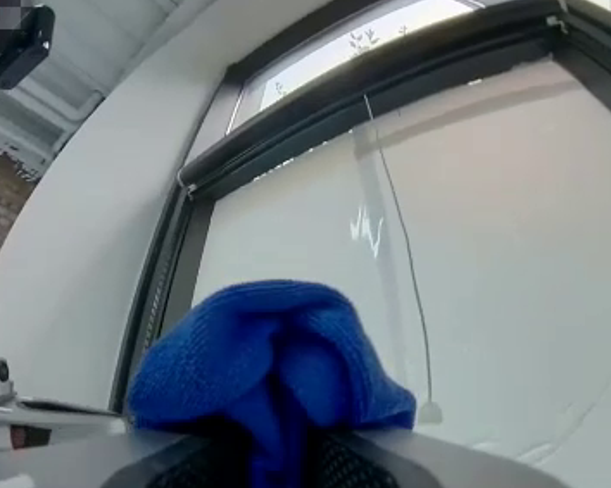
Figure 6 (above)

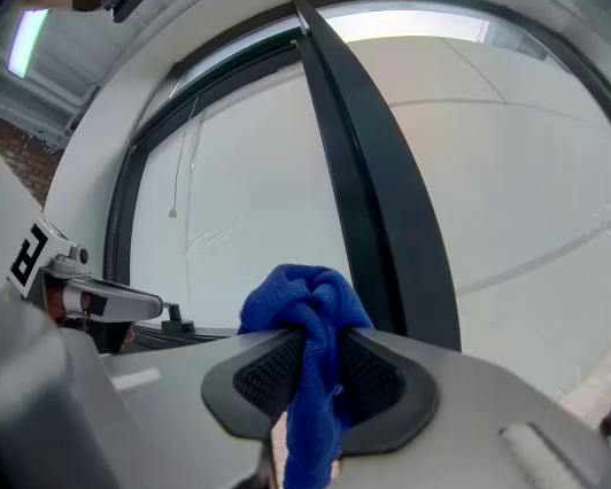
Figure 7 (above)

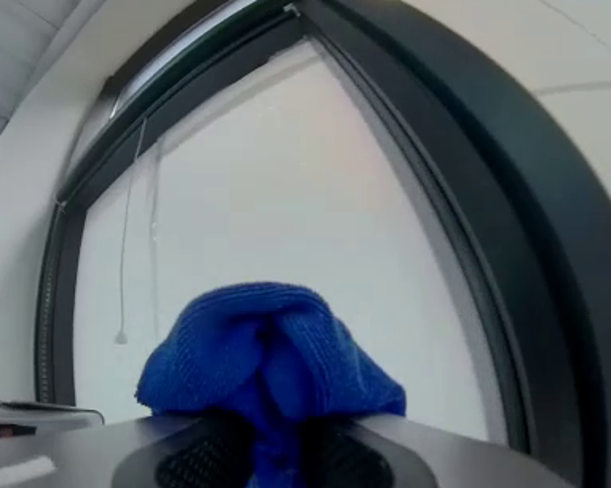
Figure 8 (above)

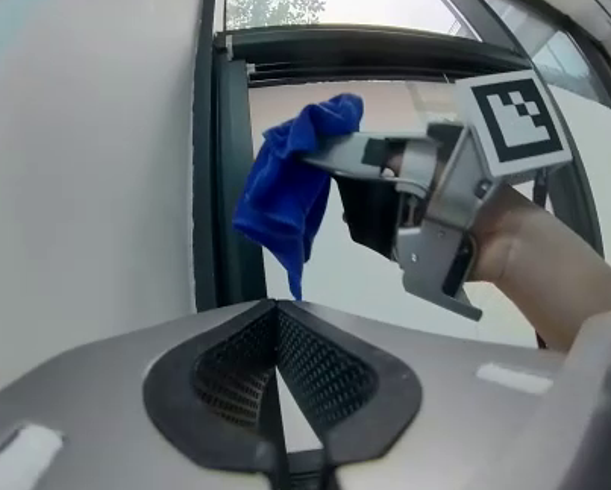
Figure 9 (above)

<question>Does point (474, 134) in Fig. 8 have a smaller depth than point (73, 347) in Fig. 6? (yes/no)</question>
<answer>Yes.</answer>
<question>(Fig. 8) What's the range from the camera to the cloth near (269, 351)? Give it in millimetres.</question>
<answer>83 millimetres.</answer>
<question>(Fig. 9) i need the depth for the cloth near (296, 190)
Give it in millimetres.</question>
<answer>166 millimetres.</answer>
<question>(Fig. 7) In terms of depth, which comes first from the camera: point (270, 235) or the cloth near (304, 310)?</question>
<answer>The cloth near (304, 310).</answer>
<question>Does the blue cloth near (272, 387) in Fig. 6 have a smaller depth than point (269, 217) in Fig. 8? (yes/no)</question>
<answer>Yes.</answer>
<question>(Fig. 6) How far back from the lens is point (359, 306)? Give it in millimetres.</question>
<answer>312 millimetres.</answer>
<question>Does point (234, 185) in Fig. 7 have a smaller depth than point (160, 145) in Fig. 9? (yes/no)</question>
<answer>No.</answer>
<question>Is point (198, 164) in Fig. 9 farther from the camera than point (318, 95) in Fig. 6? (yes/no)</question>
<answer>No.</answer>
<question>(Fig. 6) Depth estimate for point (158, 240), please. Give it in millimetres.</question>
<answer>543 millimetres.</answer>
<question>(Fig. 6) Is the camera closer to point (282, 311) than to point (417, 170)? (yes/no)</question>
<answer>Yes.</answer>
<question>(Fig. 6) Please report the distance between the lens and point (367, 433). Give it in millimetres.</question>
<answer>73 millimetres.</answer>
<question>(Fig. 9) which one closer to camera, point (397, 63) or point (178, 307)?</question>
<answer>Point (178, 307).</answer>
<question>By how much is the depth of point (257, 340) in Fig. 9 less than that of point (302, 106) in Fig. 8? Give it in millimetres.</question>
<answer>253 millimetres.</answer>
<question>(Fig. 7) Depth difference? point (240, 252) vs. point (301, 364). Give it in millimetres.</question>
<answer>252 millimetres.</answer>
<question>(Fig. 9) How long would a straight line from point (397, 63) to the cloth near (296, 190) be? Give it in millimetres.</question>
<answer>435 millimetres.</answer>
